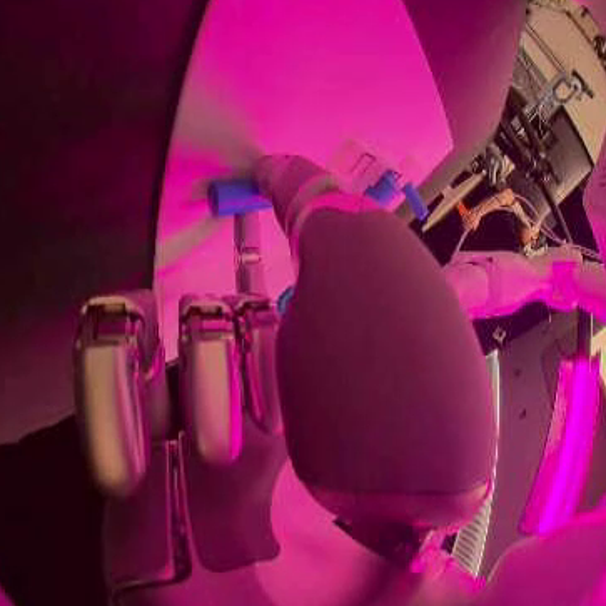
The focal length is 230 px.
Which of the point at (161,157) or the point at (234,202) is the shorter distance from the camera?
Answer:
The point at (161,157).
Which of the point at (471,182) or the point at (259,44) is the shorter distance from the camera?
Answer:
The point at (259,44).
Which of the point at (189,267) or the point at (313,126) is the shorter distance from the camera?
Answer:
The point at (313,126).
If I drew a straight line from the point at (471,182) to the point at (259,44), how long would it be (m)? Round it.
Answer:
About 1.83 m.
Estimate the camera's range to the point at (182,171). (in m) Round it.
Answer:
About 0.08 m.
